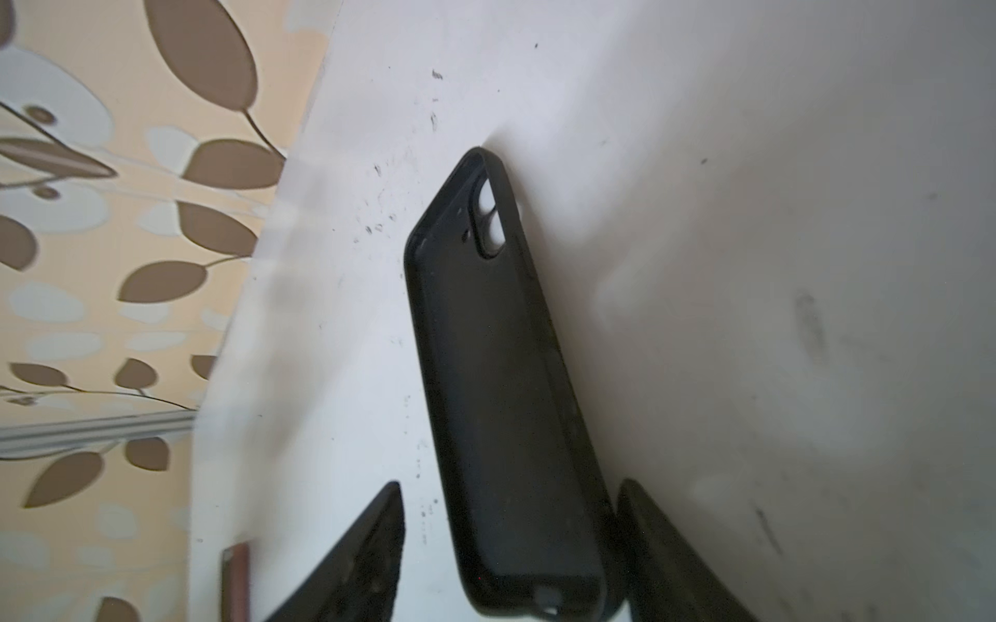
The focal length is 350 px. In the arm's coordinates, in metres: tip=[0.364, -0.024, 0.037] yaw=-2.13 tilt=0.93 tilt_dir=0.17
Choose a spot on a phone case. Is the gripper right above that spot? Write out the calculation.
Phone case: at (506, 377)
Spot straight below the gripper: (551, 483)
Offset right in the picture ≈ -0.020 m
Offset up in the picture ≈ 0.031 m
Picture right, in the arm's axes = (cos(yaw), sin(yaw)) = (cos(-2.13), sin(-2.13)) = (-0.531, -0.848)
Picture up, in the arm's axes = (-sin(yaw), cos(yaw)) = (0.848, -0.531)
Move = offset right × picture right + offset up × picture up = -0.020 × (-0.531, -0.848) + 0.031 × (0.848, -0.531) = (0.037, 0.000) m
Target = tip + move = (0.364, -0.024) + (0.037, 0.000) = (0.401, -0.024) m
Distance to move = √(0.037² + 0.000²) = 0.037 m
Lined up (within 0.02 m)? 0.037 ≥ 0.02, so no
